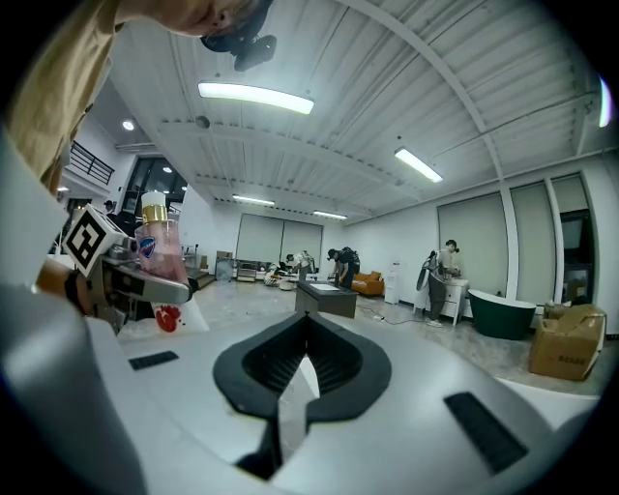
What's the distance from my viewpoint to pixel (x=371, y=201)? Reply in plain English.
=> Its depth is about 12.8 ft.
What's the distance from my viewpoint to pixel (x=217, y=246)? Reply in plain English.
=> Its depth is about 15.5 ft.
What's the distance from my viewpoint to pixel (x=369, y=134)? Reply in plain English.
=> Its depth is about 5.5 ft.
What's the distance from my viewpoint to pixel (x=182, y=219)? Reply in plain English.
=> Its depth is about 14.2 ft.
